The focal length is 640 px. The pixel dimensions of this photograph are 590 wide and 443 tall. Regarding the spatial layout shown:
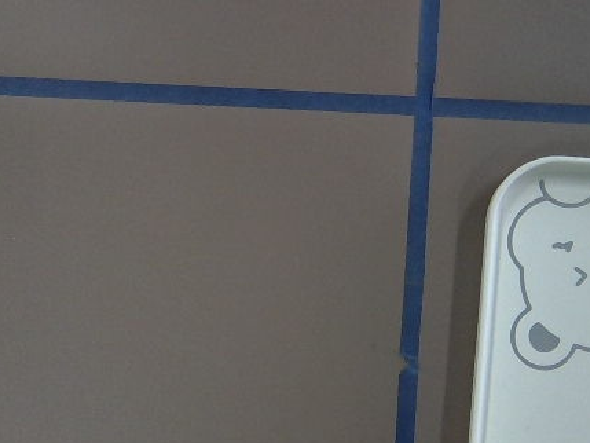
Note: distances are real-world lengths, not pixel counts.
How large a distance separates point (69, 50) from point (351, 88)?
15.0cm

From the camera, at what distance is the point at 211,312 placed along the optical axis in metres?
0.337

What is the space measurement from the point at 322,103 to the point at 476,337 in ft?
0.484

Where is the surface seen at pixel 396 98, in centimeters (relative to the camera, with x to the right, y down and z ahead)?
(5.3, -6.4, 34.2)

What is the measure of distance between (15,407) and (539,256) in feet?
0.949

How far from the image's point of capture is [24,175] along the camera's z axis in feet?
1.097

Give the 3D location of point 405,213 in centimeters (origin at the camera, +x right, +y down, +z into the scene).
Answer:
(5.8, -0.4, 34.1)

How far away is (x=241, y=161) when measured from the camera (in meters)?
0.339

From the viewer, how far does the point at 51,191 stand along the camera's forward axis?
1.098ft

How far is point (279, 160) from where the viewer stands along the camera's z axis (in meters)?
0.339

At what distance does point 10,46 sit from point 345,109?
0.181m

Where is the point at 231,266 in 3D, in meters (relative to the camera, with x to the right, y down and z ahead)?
(-0.034, 0.024, 0.338)

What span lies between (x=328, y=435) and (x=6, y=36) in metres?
0.272

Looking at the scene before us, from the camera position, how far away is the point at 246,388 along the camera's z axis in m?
0.337

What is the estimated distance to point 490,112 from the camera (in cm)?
34.3

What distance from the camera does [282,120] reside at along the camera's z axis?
34.0 cm

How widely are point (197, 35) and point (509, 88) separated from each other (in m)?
0.166

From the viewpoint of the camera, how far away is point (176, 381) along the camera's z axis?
336 mm
